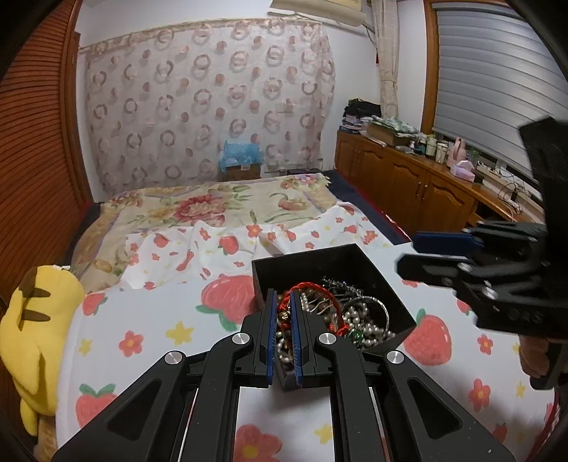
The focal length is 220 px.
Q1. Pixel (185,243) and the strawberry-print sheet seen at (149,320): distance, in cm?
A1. I get 57.1 cm.

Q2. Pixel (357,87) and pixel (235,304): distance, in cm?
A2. I get 236.0 cm.

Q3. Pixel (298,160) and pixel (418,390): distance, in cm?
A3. I get 214.1 cm.

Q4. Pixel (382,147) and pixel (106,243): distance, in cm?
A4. I get 185.7 cm.

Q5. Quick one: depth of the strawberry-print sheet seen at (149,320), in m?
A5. 0.216 m or so.

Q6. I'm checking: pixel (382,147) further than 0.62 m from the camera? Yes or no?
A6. yes

